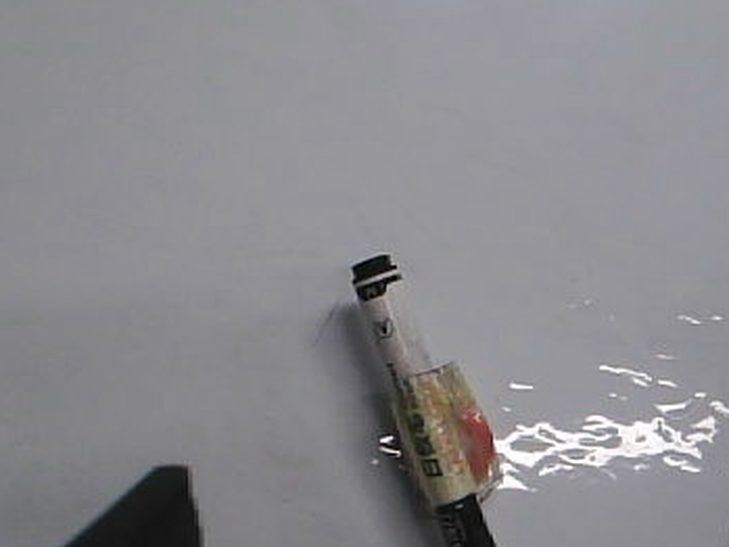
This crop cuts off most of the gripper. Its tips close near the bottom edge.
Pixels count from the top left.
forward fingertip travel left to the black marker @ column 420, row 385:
18.7 centimetres
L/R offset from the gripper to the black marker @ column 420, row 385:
left by 1.1 centimetres
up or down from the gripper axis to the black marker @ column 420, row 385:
down
